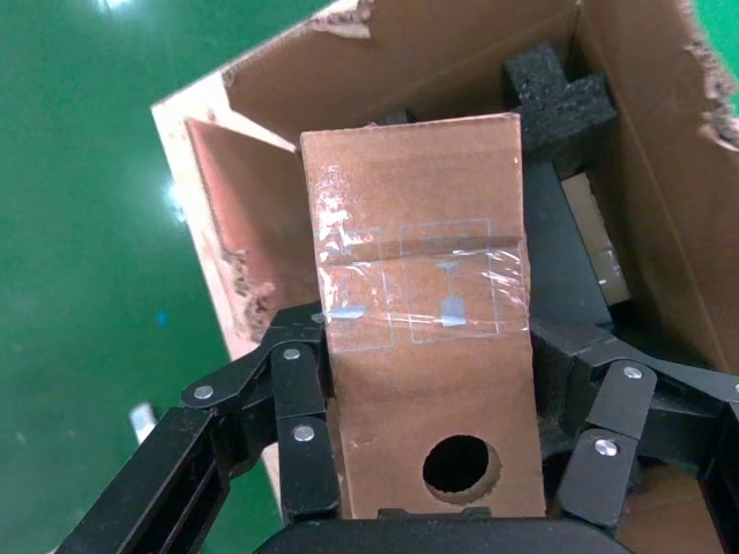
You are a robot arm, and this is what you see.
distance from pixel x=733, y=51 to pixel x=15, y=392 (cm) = 87
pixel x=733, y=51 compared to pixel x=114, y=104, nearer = pixel x=733, y=51
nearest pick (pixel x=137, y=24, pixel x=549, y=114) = pixel x=549, y=114
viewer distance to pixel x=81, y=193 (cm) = 59
